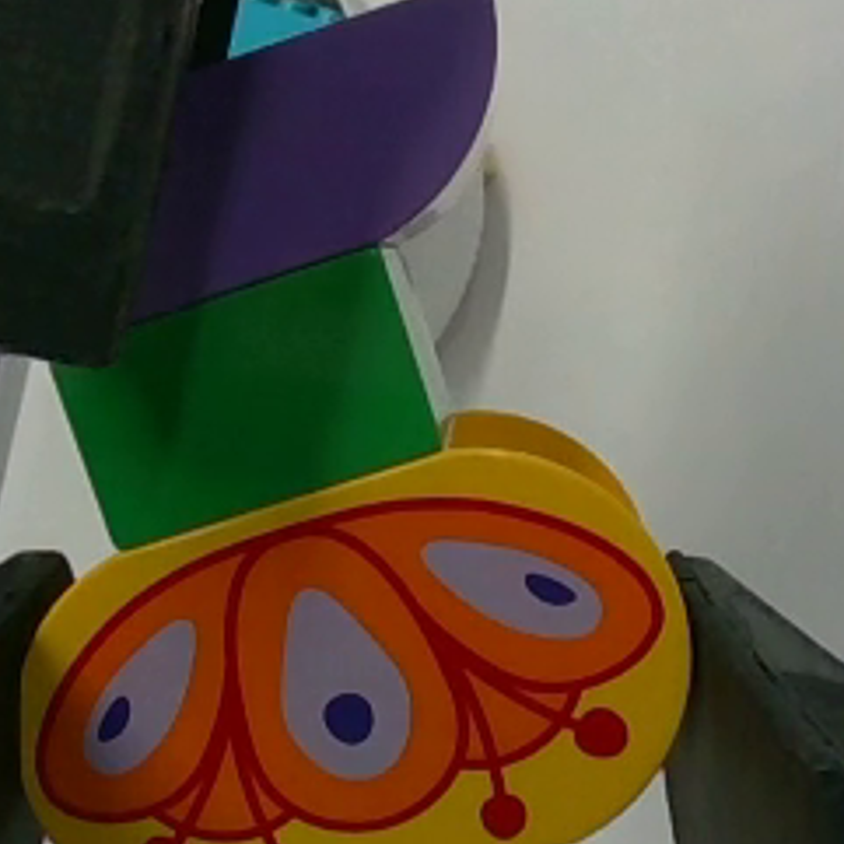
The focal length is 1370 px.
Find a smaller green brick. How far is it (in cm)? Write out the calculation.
Pixel: (278, 390)
Edge pixels: (84, 455), (426, 341)
Size in the image = √((426 - 84)² + (455 - 341)²) = 360 px
Real size ≈ 3.2 cm
Depth = focal length × real size / size in the image = 1370 × 3.2 / 360 = 12.2 cm
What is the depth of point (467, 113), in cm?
11.6
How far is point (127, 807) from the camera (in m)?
0.124
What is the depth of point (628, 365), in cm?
42.1
